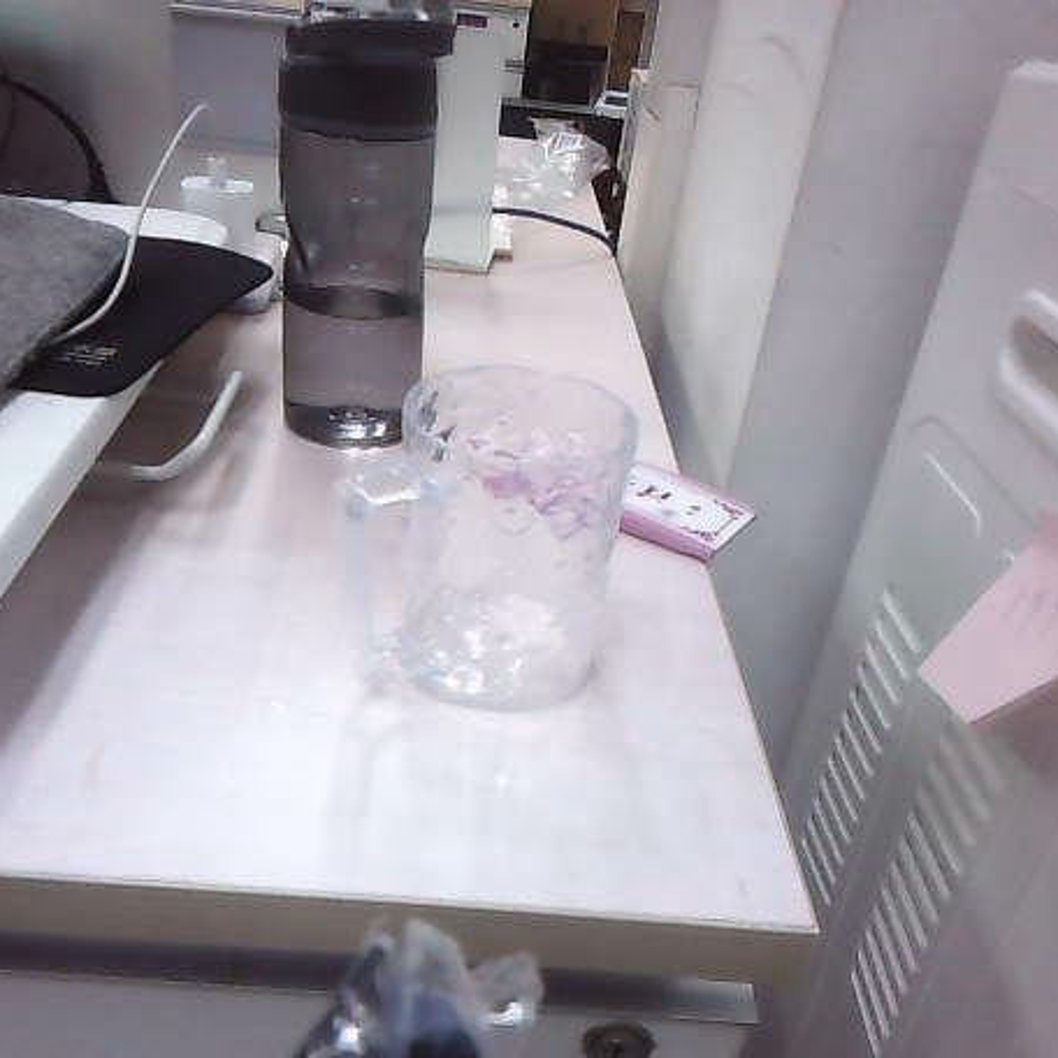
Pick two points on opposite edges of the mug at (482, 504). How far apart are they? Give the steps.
Physical span ≈ 12.3 cm
Opposite edges: (445, 700), (509, 367)
Apparent span = √((509 − 445)² + (700 − 367)²) = 339 px
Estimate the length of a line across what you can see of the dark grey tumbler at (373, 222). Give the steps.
Physical span ≈ 6.8 cm
Opposite edges: (284, 214), (427, 228)
Apparent span = √((427 − 284)² + (228 − 214)²) = 144 px
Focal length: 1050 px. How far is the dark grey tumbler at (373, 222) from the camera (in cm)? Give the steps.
Depth = focal length × physical span ÷ apparent span = 1050 × 6.8 ÷ 144 = 49.6 cm
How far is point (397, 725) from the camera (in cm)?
36.2
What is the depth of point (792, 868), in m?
0.322
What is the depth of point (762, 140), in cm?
56.2
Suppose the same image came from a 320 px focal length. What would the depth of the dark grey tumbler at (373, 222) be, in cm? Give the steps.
Depth = focal length × physical span ÷ apparent span = 320 × 6.8 ÷ 144 = 15.1 cm
